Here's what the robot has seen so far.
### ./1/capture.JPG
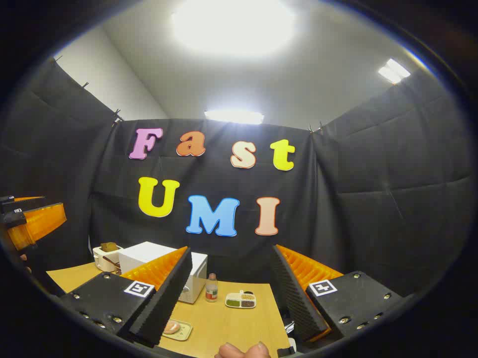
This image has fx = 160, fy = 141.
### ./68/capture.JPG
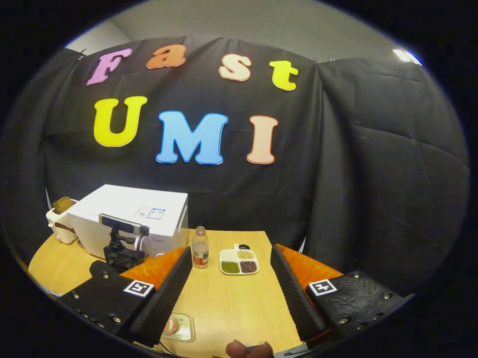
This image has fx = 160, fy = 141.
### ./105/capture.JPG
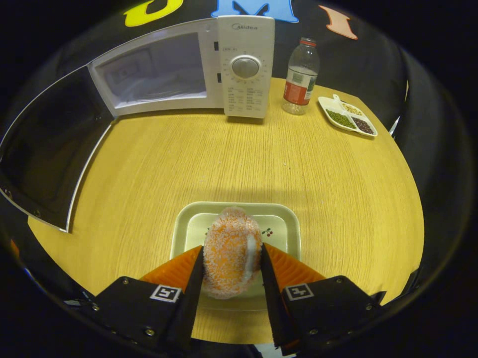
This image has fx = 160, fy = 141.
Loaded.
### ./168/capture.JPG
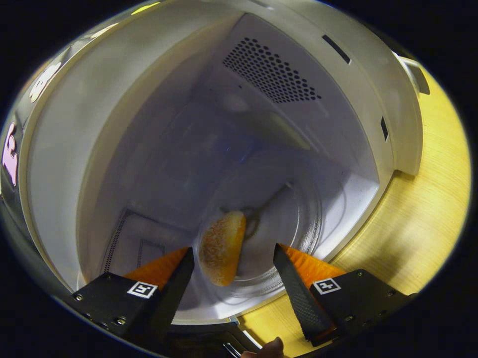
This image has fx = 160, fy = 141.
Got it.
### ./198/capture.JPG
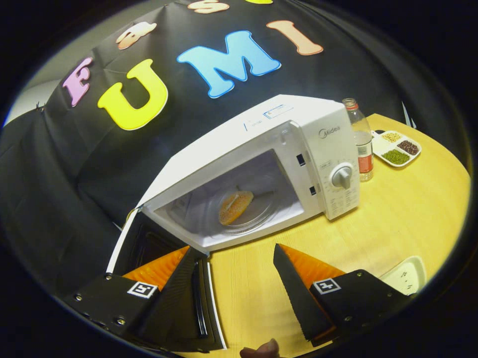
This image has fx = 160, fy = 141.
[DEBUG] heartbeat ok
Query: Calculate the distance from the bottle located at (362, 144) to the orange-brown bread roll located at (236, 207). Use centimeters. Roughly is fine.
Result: 37
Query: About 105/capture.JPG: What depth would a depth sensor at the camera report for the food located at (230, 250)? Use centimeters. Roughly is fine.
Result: 11
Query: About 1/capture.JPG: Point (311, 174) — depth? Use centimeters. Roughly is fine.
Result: 110
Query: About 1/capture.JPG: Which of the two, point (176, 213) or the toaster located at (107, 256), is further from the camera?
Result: point (176, 213)
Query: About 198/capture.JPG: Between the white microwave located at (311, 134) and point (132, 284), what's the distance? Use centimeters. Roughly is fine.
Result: 24
